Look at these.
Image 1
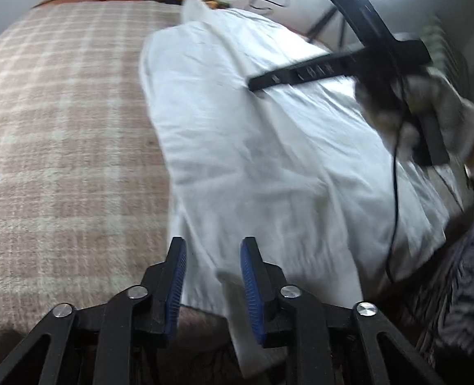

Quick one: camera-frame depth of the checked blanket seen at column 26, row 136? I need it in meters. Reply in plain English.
Close to 0.149m.
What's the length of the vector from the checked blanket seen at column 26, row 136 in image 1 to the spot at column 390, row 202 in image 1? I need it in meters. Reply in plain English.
roughly 0.372m
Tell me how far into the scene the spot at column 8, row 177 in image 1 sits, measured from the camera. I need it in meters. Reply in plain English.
The spot at column 8, row 177 in image 1 sits about 0.127m away.
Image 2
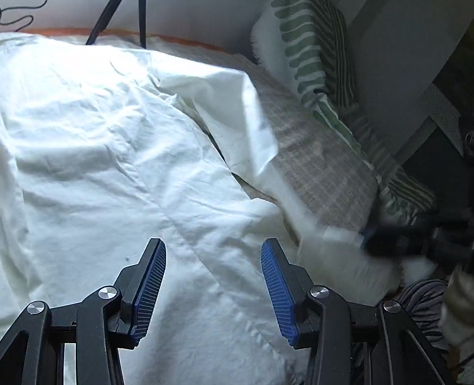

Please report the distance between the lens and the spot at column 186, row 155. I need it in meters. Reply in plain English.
0.256m from the camera.
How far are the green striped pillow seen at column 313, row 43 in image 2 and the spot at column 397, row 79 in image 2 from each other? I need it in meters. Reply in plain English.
About 0.929m, straight-line.
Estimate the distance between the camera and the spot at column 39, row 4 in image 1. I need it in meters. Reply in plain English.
Depth: 0.285m.
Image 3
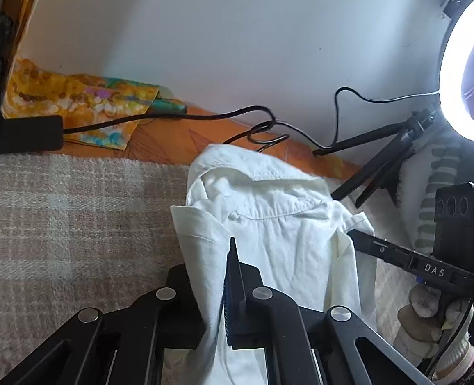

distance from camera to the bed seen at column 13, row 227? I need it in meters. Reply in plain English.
That's 0.087m.
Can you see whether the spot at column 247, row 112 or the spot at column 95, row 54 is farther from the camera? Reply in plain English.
That's the spot at column 247, row 112.
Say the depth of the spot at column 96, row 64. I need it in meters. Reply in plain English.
It's roughly 0.157m from the lens.
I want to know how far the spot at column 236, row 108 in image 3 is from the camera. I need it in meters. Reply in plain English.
That's 0.270m.
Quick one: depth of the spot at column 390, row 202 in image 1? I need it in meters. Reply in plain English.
The depth is 0.256m.
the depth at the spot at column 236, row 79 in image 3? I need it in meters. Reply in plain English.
About 0.232m.
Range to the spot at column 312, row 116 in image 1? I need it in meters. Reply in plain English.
The spot at column 312, row 116 in image 1 sits about 0.301m away.
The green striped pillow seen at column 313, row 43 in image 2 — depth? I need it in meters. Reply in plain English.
Depth: 0.665m.
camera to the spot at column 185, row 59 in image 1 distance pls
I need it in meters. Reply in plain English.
The depth is 0.256m.
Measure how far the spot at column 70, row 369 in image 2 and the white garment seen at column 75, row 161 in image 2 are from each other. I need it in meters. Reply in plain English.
Somewhere around 0.157m.
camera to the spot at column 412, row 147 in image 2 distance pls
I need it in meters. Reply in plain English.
Maybe 1.316m.
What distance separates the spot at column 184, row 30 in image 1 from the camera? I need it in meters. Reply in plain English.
I'd estimate 0.290m.
